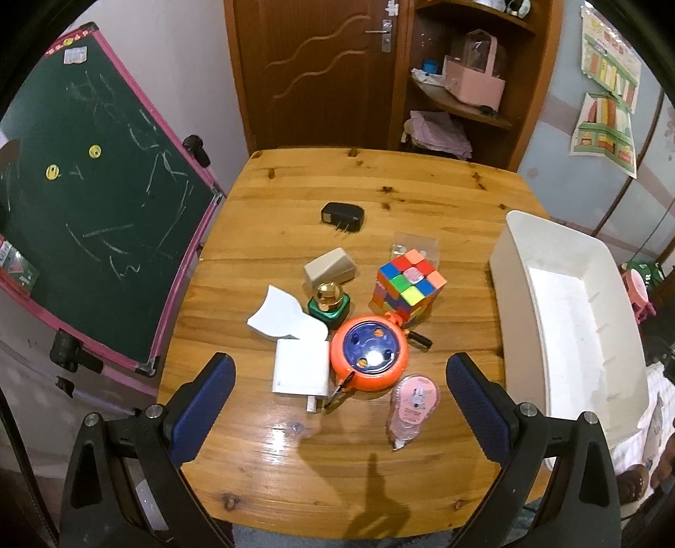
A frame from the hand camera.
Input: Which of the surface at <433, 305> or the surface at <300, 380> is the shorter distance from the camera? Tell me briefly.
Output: The surface at <300, 380>, by the look of it.
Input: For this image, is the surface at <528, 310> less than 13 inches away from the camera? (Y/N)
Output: Y
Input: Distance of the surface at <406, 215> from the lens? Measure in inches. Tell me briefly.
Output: It's roughly 15.8 inches from the lens.
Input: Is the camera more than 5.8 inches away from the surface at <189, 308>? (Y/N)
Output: Y
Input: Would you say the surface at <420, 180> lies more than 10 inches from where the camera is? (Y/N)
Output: Y
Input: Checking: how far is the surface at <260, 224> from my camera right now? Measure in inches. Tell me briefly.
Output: About 15.4 inches from the camera.
